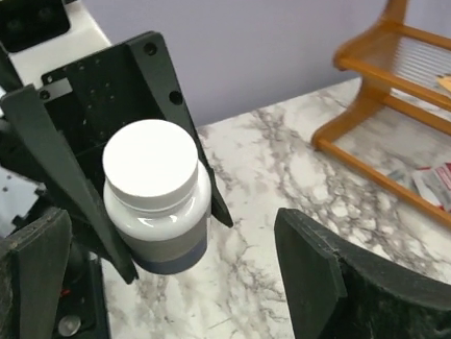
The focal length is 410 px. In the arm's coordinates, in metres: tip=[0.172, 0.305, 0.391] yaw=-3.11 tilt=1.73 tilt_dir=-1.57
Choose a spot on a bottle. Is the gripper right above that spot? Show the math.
Bottle: pixel (158, 194)
Where the gripper would land: below the image
Offset right in the image: about -0.006 m
Offset up in the image: about 0.012 m
Image right, in the arm's axes = (cos(yaw), sin(yaw)) = (cos(-3.11), sin(-3.11)) = (-1.000, -0.032)
Image up, in the arm's axes = (-sin(yaw), cos(yaw)) = (0.032, -1.000)
Move = offset right * image right + offset up * image up = -0.006 * (-1.000, -0.032) + 0.012 * (0.032, -1.000) = (0.006, -0.012) m
Goal = tip + move = (0.172, 0.305) + (0.006, -0.012) = (0.178, 0.293) m
Distance to move = sqrt(0.006^2 + (-0.012)^2) = 0.013 m
Lined up (within 0.02 m)? 0.013 < 0.02, so yes
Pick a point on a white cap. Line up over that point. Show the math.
White cap: pixel (151, 155)
Where the gripper would land: below the image
Offset right in the image: about -0.008 m
Offset up in the image: about 0.028 m
Image right, in the arm's axes = (cos(yaw), sin(yaw)) = (cos(-3.11), sin(-3.11)) = (-1.000, -0.032)
Image up, in the arm's axes = (-sin(yaw), cos(yaw)) = (0.032, -1.000)
Move = offset right * image right + offset up * image up = -0.008 * (-1.000, -0.032) + 0.028 * (0.032, -1.000) = (0.009, -0.028) m
Goal = tip + move = (0.172, 0.305) + (0.009, -0.028) = (0.181, 0.277) m
Distance to move = sqrt(0.009^2 + (-0.028)^2) = 0.029 m
Lined up before moving (within 0.02 m)? 0.029 >= 0.02, so no
